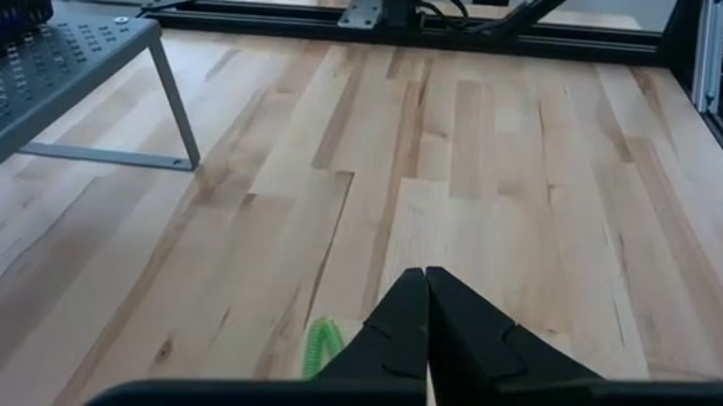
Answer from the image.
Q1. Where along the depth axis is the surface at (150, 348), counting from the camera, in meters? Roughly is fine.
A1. 0.30 meters

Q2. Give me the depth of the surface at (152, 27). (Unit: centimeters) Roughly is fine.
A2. 34 centimeters

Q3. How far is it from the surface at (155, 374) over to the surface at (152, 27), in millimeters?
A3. 245 millimeters

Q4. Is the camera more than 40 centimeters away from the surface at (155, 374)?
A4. no

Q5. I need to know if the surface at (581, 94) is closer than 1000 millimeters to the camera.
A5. yes

